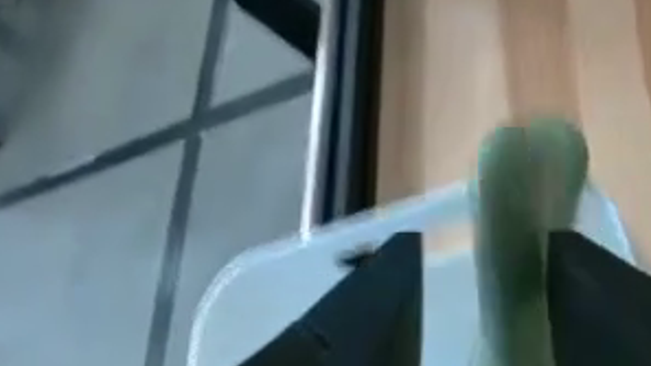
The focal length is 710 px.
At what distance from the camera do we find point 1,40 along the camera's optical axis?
138.31 inches

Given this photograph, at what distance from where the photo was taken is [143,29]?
2.614 m

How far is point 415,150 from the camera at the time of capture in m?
0.307

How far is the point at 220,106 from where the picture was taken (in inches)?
82.49

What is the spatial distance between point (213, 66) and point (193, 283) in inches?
27.30

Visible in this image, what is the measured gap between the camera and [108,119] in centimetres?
251.1

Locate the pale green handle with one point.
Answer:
(518, 290)

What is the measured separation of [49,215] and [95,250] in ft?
1.238

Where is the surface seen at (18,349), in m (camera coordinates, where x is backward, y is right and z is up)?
(-2.293, -0.901, -0.492)

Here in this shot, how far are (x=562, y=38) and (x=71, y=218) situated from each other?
2.319 m

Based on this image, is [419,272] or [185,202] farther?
[185,202]

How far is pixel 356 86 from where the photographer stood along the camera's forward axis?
0.330m

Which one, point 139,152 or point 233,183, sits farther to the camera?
point 139,152

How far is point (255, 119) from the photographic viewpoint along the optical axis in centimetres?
195.6

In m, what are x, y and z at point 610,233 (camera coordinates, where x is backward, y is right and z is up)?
(-0.154, 0.064, -0.012)

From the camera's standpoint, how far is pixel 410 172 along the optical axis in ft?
0.999

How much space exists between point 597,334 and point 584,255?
0.014 metres
